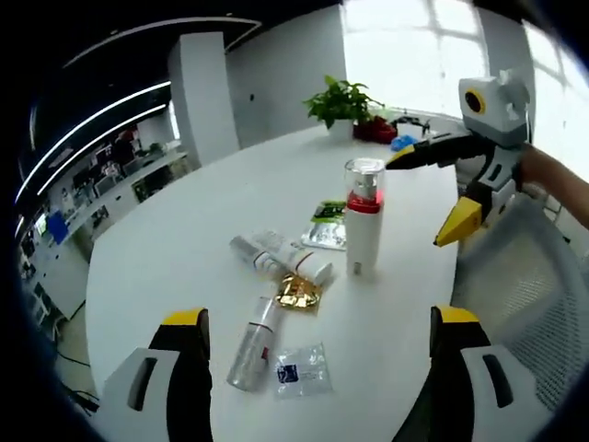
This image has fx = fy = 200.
Quick one: depth of the surface at (357, 360)? Answer in a sentence. The camera is 17.6 cm from the surface at (357, 360).
As seen in the photo, which lies farther from the camera: the surface at (343, 182) or the surface at (404, 90)? Answer in a sentence. I'd go with the surface at (404, 90).
the surface at (391, 100) further than 400 cm from cam Nope
If I'm looking through this camera, how far away is the surface at (390, 299)? Answer in a sentence. It's about 23.4 cm away.
How far from the camera would you say the surface at (408, 138) is? Tell me briefly. Roughly 70.6 cm from the viewpoint.
